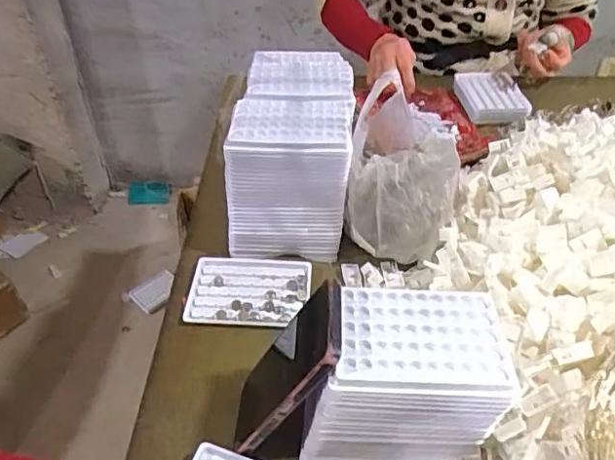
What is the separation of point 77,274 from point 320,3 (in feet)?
3.286

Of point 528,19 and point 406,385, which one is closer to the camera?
point 406,385

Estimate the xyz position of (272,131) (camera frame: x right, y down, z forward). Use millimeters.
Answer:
(-36, -101, 553)

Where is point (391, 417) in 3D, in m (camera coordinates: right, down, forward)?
(0.059, 0.133, 0.386)

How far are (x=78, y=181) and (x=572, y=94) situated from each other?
126.5 centimetres

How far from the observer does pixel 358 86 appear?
98.1 cm

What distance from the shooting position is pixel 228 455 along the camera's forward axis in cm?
43.9

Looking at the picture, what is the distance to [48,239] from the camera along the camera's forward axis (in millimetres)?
1612

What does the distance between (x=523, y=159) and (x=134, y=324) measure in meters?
1.119

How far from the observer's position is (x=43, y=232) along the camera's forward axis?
5.325 feet

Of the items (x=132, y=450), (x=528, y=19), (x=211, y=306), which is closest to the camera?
(x=132, y=450)

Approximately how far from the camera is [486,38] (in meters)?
1.047

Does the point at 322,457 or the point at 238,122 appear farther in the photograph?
the point at 238,122

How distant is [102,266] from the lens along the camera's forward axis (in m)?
1.597

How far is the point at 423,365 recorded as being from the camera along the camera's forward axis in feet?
1.232

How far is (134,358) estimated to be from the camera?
1.423 m

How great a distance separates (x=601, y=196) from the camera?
51.8 centimetres

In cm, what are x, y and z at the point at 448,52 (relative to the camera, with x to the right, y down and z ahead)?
(28.5, -35.9, 109.7)

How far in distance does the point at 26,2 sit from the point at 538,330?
1375mm

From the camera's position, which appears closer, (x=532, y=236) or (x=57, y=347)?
(x=532, y=236)

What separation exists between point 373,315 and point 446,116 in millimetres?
575

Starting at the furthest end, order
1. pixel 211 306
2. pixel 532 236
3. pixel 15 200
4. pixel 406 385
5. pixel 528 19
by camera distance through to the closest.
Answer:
1. pixel 15 200
2. pixel 528 19
3. pixel 211 306
4. pixel 532 236
5. pixel 406 385

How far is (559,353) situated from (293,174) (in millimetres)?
294
